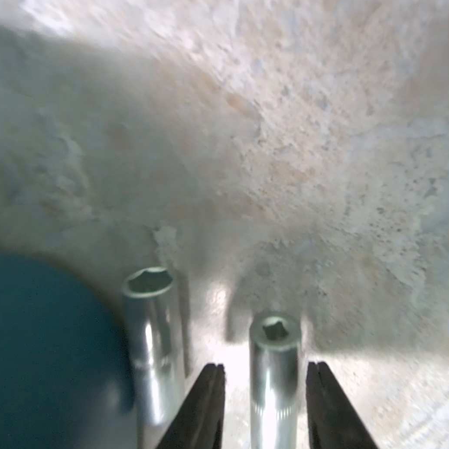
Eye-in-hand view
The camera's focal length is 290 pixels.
Distance from the claw tips to the outer socket seen at column 274, row 328 is estimated at 2 centimetres.
